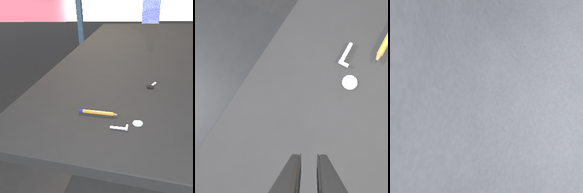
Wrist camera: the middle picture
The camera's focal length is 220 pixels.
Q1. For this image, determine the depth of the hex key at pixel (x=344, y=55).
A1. 328 mm

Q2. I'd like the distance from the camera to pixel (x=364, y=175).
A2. 286 mm

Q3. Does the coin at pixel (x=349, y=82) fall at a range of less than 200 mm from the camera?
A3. no

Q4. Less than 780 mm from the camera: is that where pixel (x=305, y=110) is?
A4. yes

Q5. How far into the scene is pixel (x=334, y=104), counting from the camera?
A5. 316 mm

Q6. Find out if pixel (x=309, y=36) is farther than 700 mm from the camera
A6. no

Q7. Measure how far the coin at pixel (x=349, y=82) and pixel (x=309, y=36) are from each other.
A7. 99 mm

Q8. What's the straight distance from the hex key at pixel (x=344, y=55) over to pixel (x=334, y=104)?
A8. 77 mm

